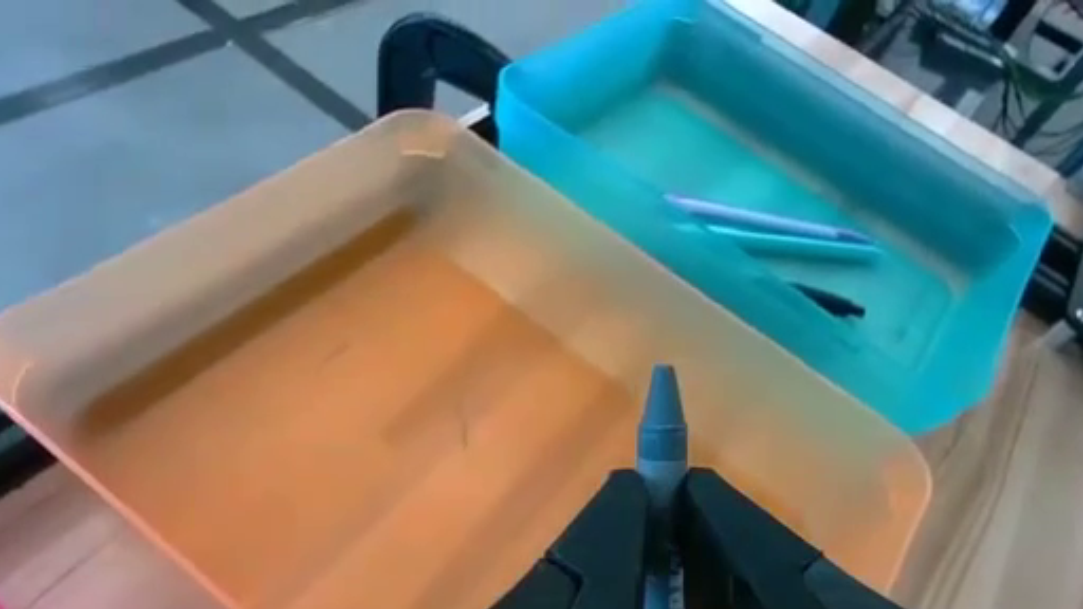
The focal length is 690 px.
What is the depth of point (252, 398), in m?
0.262
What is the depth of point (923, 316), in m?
0.387
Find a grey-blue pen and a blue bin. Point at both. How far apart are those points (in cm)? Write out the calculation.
Grey-blue pen: pixel (665, 451), depth ≈ 10.1 cm
Blue bin: pixel (673, 104), depth ≈ 44.2 cm
Difference in the image plane ≈ 19.5 cm
Depth difference = 44.2 - 10.1 = 34.1 cm
Total distance = √(difference in the image plane² + depth difference²) = √(19.5² + 34.1²) = 39.3 cm
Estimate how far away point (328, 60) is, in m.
1.684
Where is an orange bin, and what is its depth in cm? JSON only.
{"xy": [335, 381], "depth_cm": 27.5}
